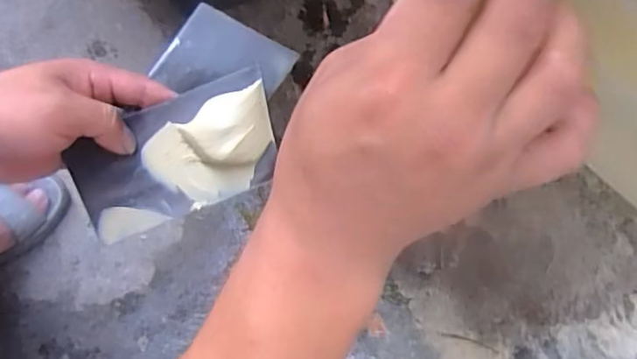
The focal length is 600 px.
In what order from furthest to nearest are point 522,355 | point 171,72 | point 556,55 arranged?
point 522,355
point 171,72
point 556,55

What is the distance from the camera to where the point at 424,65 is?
19.2 centimetres

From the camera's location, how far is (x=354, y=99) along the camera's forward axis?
0.197m

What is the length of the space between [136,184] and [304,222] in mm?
206

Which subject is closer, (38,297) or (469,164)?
(469,164)

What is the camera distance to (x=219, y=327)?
9.54 inches

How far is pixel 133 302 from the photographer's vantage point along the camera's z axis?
755mm

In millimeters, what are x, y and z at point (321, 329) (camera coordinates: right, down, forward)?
(1, 58, 232)

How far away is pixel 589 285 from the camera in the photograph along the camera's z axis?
791 millimetres

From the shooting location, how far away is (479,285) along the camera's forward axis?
79.7cm

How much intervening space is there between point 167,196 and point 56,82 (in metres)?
0.098

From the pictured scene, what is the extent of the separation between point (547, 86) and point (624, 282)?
709 mm

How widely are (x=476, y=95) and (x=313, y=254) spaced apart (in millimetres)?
83

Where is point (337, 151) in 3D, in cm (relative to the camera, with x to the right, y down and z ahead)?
(0.6, -0.9, 20.6)

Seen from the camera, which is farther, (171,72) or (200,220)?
(200,220)

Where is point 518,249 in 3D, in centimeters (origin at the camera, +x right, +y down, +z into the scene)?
(27.2, 9.5, 81.8)

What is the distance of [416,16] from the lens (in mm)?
192

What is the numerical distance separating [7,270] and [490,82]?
2.476 ft

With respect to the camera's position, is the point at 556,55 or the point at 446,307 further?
the point at 446,307

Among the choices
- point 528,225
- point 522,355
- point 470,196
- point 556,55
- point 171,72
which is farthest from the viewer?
point 528,225

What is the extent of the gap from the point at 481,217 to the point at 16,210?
608 millimetres

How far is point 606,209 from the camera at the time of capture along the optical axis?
2.795 feet

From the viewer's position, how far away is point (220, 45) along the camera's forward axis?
0.409m
